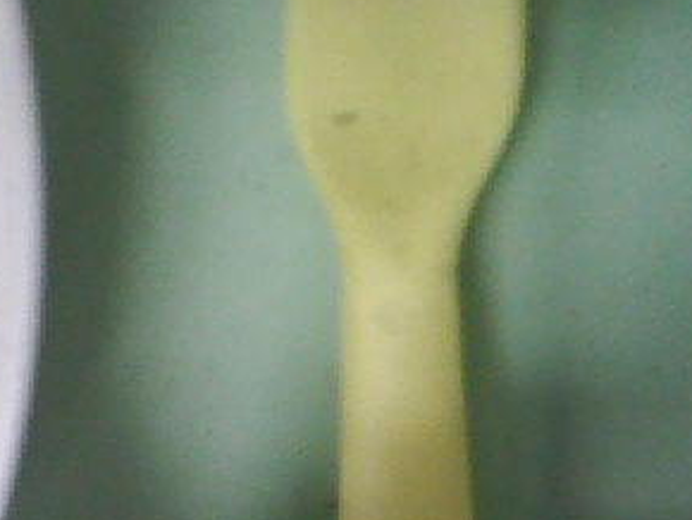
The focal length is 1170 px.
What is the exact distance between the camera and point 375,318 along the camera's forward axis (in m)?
0.122

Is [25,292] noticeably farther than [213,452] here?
No

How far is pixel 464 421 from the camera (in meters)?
0.122

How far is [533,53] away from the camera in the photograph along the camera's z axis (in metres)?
0.129

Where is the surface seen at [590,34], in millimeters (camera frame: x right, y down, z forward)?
(26, -24, 129)

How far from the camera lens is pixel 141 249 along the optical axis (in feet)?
0.425

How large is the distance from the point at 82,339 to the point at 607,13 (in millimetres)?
67

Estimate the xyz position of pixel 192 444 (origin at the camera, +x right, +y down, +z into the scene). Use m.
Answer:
(-0.017, 0.020, 0.129)

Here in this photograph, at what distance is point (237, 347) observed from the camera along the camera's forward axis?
12.9 centimetres

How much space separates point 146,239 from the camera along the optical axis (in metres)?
0.129

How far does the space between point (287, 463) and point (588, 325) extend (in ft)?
0.120

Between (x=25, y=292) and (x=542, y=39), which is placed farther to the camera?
(x=542, y=39)

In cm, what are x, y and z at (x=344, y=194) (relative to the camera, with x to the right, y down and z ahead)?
(0.0, -0.7, 12.3)

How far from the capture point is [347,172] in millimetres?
123

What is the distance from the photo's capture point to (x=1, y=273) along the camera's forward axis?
4.30 inches

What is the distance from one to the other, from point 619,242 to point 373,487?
0.038m

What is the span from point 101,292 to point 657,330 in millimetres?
61

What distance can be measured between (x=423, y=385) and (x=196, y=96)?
4.0cm

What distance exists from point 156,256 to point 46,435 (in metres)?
0.023

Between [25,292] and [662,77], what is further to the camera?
[662,77]

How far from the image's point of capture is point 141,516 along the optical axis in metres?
0.129
